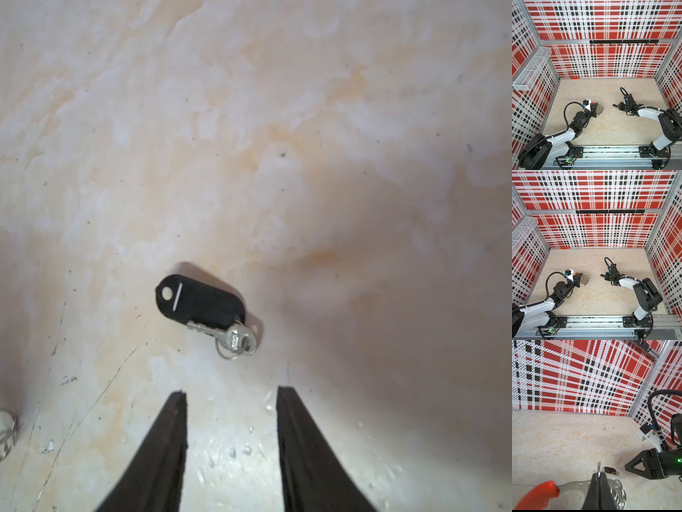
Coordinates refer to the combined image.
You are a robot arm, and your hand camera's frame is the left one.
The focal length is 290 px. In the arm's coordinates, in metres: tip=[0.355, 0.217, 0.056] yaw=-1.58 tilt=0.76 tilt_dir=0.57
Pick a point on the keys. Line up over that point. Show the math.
Keys: at (200, 303)
Where the gripper would land: (270, 379)
Error right in the image: about -0.032 m
Error up in the image: about 0.033 m
Image right, in the arm's axes = (cos(yaw), sin(yaw)) = (cos(-1.58), sin(-1.58)) = (-0.009, -1.000)
Image up, in the arm's axes = (-sin(yaw), cos(yaw)) = (1.000, -0.009)
Move = error right * image right + error up * image up = -0.032 * (-0.009, -1.000) + 0.033 * (1.000, -0.009) = (0.033, 0.032) m
New position = tip + move = (0.355, 0.217) + (0.033, 0.032) = (0.388, 0.249) m
Length of the move = sqrt(0.033^2 + 0.032^2) = 0.046 m
Lined up before moving (within 0.02 m)? 0.046 >= 0.02, so no
